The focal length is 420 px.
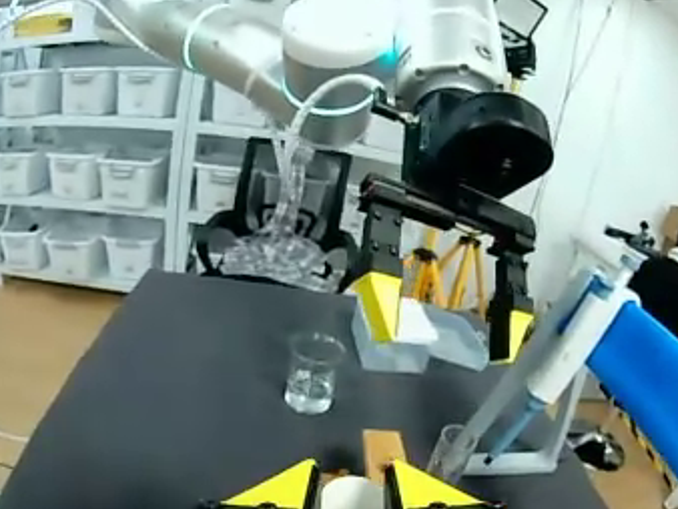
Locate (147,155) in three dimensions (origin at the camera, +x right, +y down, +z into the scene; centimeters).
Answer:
(-91.4, -49.9, 185.6)

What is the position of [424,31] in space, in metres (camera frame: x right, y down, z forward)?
(0.068, -0.189, 0.315)

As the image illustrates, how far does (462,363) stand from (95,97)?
191.7 centimetres

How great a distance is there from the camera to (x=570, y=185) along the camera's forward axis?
8.146 feet

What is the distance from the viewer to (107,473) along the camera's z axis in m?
0.335

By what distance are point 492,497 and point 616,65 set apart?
2969mm

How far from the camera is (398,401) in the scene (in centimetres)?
54.4

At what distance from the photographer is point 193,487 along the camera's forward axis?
0.349 meters

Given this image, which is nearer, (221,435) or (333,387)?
(221,435)

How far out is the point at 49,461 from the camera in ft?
1.054

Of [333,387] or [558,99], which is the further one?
[558,99]

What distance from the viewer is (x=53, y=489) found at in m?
0.293

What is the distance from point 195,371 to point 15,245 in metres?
2.025

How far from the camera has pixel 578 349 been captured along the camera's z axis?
1.000 ft

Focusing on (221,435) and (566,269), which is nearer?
(221,435)

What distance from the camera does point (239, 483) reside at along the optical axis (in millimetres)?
367

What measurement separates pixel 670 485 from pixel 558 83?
7.820 ft

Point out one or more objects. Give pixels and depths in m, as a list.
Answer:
- blue pipette (562, 357): 0.309 m
